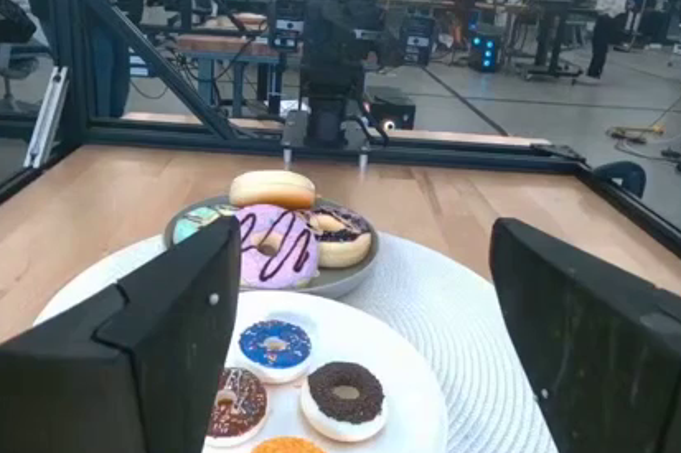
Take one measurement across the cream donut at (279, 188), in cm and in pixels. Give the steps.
Actual size ≈ 7.9 cm
Opposite edges: (230, 190), (314, 190)
Size in pixels = 314 − 230 = 84 px
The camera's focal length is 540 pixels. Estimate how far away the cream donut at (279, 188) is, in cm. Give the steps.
Distance = focal length × actual size / size in pixels = 540 × 7.9 / 84 = 50.8 cm
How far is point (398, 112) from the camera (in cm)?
260.9
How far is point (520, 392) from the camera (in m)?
0.345
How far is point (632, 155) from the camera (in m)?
3.380
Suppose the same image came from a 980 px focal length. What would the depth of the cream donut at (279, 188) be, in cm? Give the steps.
Distance = focal length × actual size / size in pixels = 980 × 7.9 / 84 = 92.2 cm
